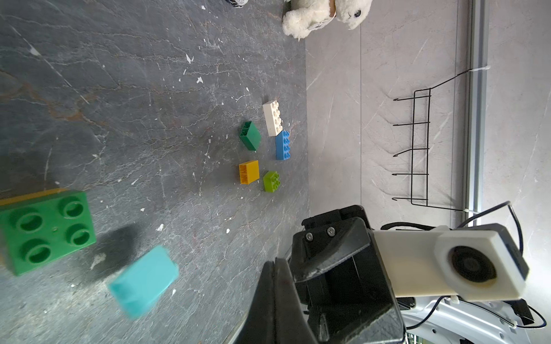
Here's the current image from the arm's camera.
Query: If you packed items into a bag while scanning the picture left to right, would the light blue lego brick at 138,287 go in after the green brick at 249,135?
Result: no
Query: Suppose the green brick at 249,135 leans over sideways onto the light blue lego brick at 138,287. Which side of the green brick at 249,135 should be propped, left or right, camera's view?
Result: left
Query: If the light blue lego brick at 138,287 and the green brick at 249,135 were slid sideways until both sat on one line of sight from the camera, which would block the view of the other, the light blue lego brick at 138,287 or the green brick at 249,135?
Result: the light blue lego brick
